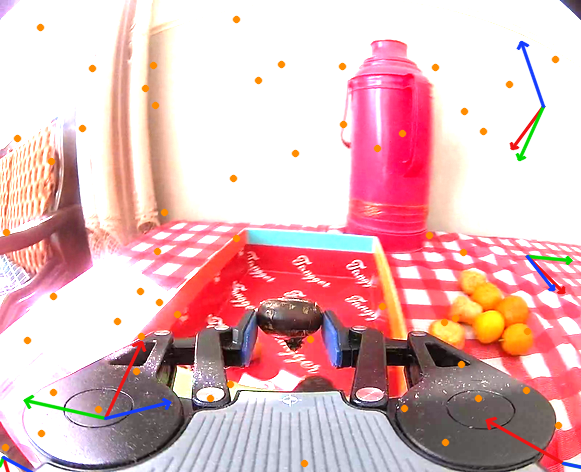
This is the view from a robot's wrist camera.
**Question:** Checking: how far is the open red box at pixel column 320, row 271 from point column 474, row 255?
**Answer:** 28.2 centimeters.

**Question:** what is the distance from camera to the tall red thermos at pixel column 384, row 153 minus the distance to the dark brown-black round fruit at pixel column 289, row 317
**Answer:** 23.7 centimeters.

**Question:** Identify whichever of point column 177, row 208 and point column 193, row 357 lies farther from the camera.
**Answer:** Point column 177, row 208.

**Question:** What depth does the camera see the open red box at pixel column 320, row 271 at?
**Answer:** 34.0 centimeters.

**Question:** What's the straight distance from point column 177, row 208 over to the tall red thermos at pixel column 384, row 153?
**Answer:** 50.9 centimeters.

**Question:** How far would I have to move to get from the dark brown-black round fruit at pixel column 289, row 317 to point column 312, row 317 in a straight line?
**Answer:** 1.2 centimeters.

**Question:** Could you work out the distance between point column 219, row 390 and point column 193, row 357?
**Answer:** 3.3 centimeters.

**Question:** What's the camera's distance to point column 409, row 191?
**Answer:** 38.1 centimeters.

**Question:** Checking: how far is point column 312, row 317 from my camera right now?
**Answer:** 13.1 centimeters.

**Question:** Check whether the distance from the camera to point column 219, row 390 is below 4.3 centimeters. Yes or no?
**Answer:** No.

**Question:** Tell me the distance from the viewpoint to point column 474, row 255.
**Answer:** 38.6 centimeters.

